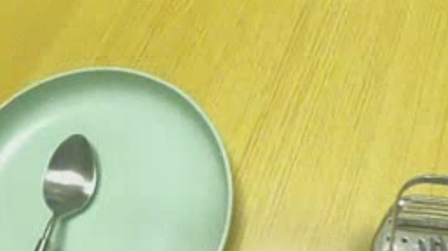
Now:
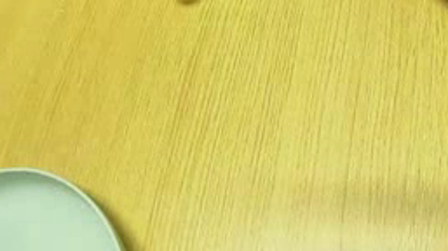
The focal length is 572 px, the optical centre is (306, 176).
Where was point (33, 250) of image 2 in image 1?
[120, 155]
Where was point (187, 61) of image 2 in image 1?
[299, 12]
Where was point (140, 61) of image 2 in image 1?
[252, 3]
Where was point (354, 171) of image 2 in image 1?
[447, 136]
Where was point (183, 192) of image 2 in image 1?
[283, 127]
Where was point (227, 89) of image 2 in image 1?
[336, 44]
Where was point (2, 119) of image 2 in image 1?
[95, 29]
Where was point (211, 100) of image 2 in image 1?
[320, 50]
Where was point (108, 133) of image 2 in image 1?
[212, 61]
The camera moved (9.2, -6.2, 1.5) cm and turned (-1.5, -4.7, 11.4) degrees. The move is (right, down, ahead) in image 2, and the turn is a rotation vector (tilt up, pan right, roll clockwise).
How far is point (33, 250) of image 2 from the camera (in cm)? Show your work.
Same point in image 1: (120, 155)
Lens distortion: too large to triangulate
Depth ≈ 37.4 cm
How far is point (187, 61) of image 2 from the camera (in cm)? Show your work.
Same point in image 1: (299, 12)
Lens distortion: too large to triangulate
Depth ≈ 42.8 cm
